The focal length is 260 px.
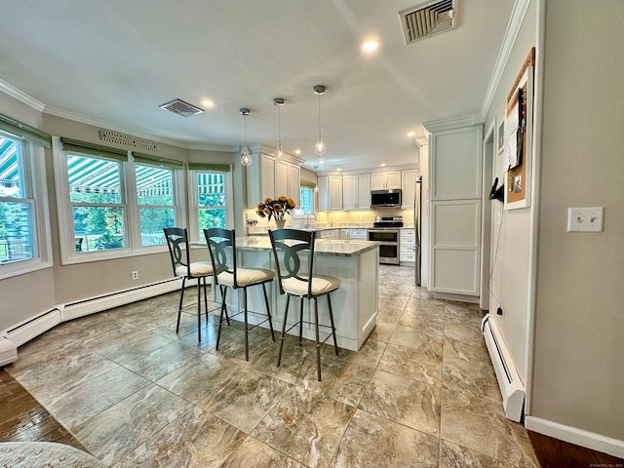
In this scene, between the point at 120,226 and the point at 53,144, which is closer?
the point at 53,144

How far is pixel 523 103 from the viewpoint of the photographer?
1542mm

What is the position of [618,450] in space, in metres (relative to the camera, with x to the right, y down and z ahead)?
(1.48, 1.05, 1.25)

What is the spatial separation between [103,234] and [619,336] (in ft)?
16.0

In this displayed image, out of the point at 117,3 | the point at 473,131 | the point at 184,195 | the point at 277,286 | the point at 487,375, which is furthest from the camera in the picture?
the point at 184,195

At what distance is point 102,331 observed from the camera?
2777 millimetres

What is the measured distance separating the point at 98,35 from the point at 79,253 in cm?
263

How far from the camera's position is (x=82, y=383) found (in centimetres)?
189

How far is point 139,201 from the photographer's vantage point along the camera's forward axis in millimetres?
3865

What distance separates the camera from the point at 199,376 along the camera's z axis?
76.7 inches

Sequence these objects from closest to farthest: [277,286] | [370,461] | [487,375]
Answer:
[370,461] < [487,375] < [277,286]

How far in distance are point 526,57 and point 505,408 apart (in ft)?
6.80

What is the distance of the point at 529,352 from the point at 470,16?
2.08m

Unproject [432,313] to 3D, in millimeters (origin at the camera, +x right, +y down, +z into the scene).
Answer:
(1483, 979, 3178)

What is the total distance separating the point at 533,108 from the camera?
136cm

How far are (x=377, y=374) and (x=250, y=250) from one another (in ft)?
5.39

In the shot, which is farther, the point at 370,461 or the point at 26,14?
the point at 26,14

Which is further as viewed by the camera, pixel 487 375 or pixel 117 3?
pixel 487 375

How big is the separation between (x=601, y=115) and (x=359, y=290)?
1740 mm

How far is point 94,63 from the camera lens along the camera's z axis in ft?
6.95

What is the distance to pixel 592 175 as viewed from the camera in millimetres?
1228

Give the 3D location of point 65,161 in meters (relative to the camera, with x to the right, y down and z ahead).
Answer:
(-2.96, -0.87, 3.11)

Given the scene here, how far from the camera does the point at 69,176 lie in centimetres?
319
